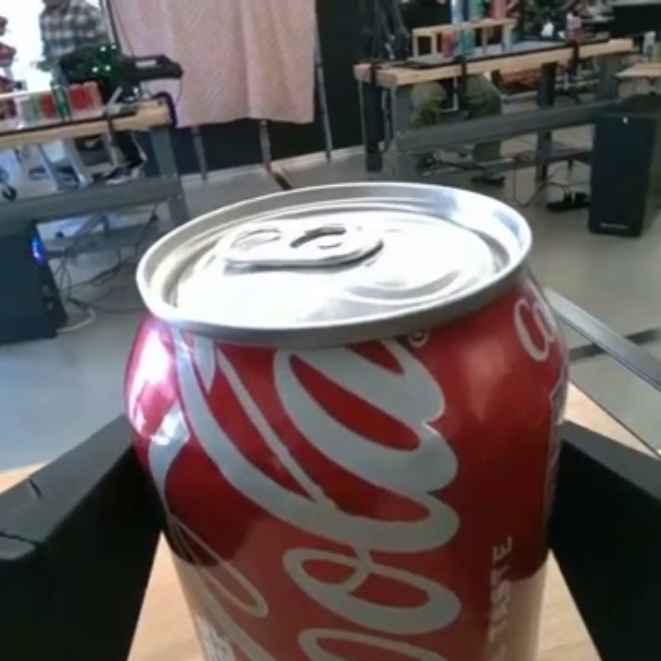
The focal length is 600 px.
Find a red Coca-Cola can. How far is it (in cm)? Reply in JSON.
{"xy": [349, 362], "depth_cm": 6.8}
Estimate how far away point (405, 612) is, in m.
0.08
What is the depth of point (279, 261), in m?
0.08
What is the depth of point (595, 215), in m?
3.01
